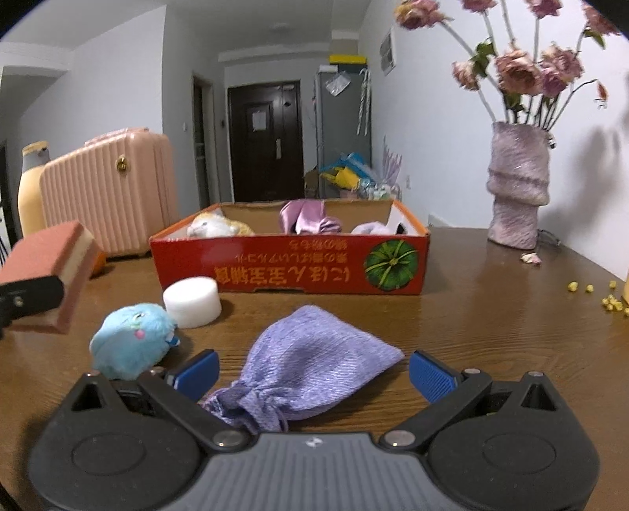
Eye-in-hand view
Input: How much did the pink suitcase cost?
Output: I can't tell the suitcase's price from a photo.
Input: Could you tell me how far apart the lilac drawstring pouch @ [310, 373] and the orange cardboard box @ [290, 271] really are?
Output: approximately 16 cm
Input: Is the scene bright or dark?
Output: Bright
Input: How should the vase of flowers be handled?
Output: Hold the vase upright by its body and avoid bumping the blooms.
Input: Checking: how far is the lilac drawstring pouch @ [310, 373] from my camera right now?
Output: approximately 18 cm
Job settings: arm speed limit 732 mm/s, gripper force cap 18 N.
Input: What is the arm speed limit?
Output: 732 mm/s
